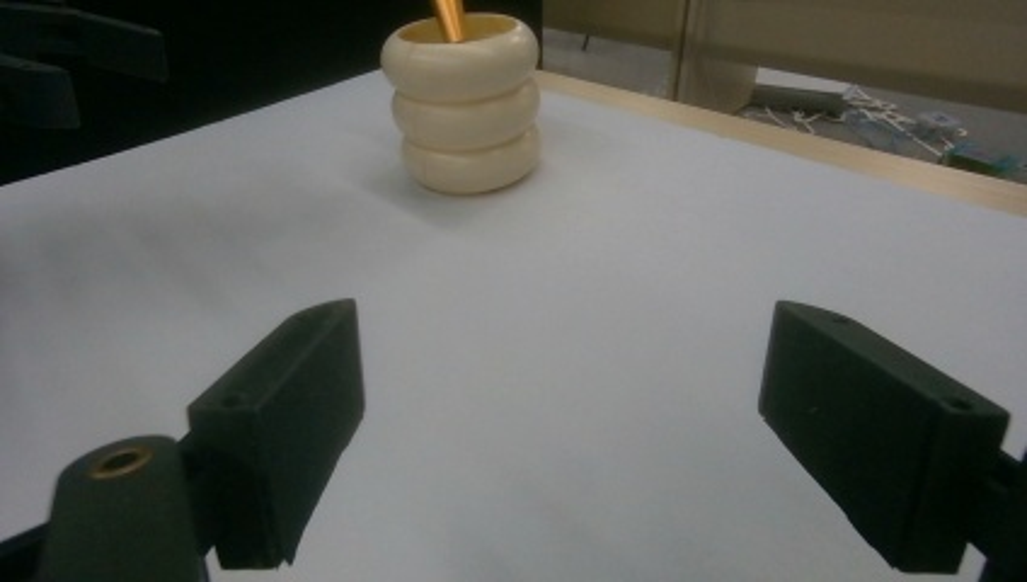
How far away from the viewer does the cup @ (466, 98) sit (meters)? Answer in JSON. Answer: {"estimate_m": 0.326}
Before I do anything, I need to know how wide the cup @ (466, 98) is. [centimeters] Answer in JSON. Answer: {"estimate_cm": 9.7}
